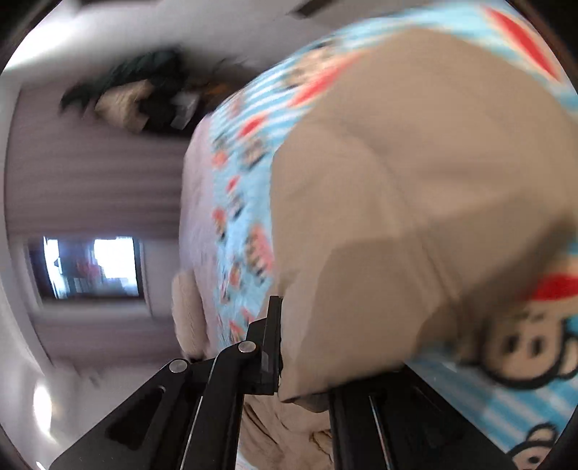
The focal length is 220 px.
Input: Of the spot at pixel <110, 187> and the spot at pixel <244, 117>, which one is farther from the camera?
Output: the spot at pixel <110, 187>
Input: Identify whichever of the spot at pixel <226, 211> and the spot at pixel <252, 249> lies farther from the camera.
Output: the spot at pixel <226, 211>
Input: What is the depth value of the spot at pixel <311, 392>?
Output: about 0.061 m
Input: For this image, determine the depth of the spot at pixel <106, 201>.
Output: about 1.246 m
Input: Give the depth of the spot at pixel <216, 78> relative to the camera.
Output: about 1.190 m
